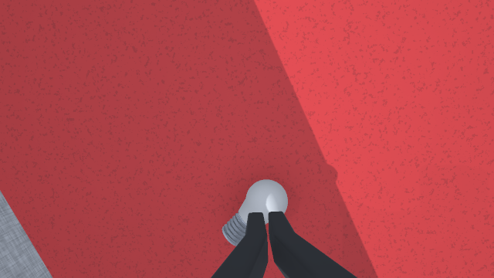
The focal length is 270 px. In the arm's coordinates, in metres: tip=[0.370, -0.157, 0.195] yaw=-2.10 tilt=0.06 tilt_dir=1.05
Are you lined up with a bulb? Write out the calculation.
Bulb: pixel (255, 201)
Spot straight below the gripper: (261, 161)
Error right in the picture ≈ -0.008 m
Error up in the picture ≈ -0.030 m
Picture right, in the arm's axes = (cos(yaw), sin(yaw)) = (cos(-2.10), sin(-2.10)) = (-0.505, -0.863)
Picture up, in the arm's axes = (-sin(yaw), cos(yaw)) = (0.863, -0.505)
Move = error right · picture right + error up · picture up = -0.008 · (-0.505, -0.863) + (-0.030) · (0.863, -0.505) = (-0.022, 0.022) m
New position = tip + move = (0.370, -0.157) + (-0.022, 0.022) = (0.348, -0.135) m
Distance to move = √((-0.022)² + 0.022²) = 0.031 m
Lined up (within 0.02 m)? 0.031 ≥ 0.02, so no
